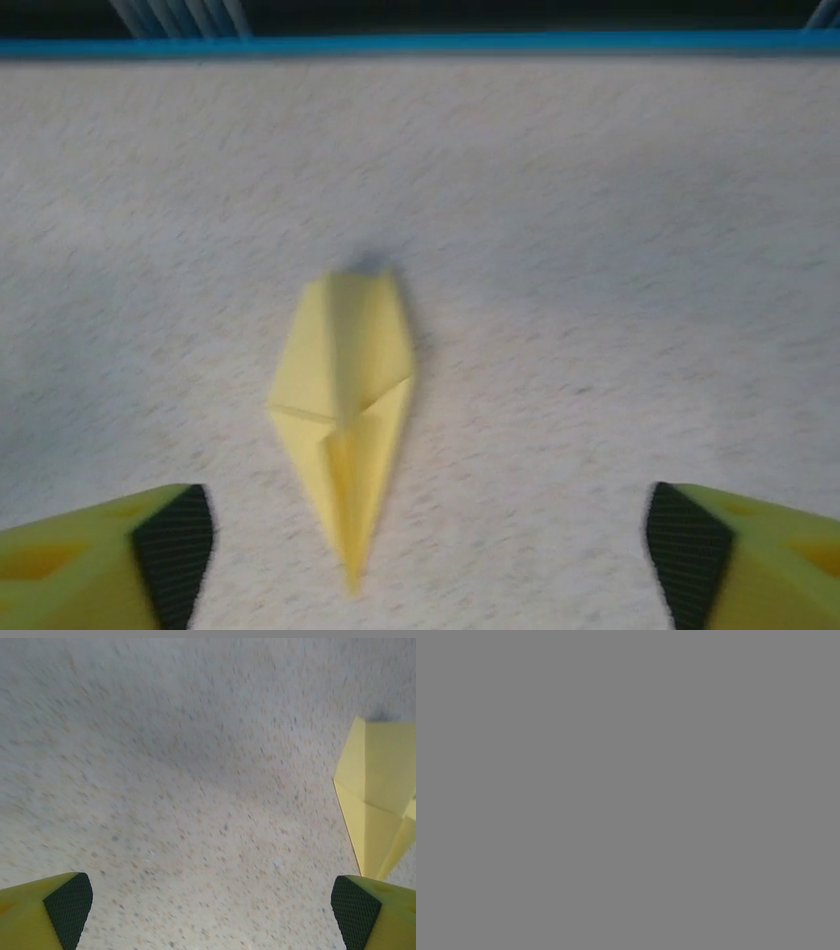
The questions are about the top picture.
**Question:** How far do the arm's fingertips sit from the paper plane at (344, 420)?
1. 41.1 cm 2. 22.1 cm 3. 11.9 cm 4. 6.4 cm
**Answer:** 2

